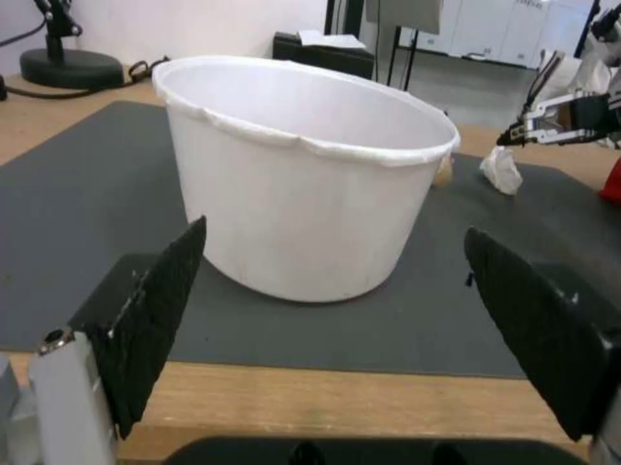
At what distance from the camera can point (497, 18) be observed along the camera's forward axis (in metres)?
2.65

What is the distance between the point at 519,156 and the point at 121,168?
696 millimetres

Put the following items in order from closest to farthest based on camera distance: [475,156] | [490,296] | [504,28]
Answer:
[490,296], [475,156], [504,28]

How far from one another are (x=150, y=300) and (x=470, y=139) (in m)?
0.72

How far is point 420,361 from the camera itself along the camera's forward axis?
0.20m

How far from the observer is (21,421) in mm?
65

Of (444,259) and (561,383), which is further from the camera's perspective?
(444,259)

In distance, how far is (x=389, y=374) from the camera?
18.8cm

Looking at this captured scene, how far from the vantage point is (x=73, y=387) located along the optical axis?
6.1 centimetres

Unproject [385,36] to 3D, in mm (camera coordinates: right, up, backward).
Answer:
(617, 1223, -2567)

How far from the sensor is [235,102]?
32.9 centimetres

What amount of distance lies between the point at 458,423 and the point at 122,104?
51.2 cm

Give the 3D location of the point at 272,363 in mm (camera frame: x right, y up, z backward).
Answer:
(-22, -56, -180)

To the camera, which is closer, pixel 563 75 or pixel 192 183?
pixel 192 183

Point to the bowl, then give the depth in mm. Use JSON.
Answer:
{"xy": [305, 174], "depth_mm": 172}

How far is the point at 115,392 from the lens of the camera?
0.07m

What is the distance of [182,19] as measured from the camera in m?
0.71

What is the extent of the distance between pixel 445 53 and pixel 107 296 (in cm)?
310.4
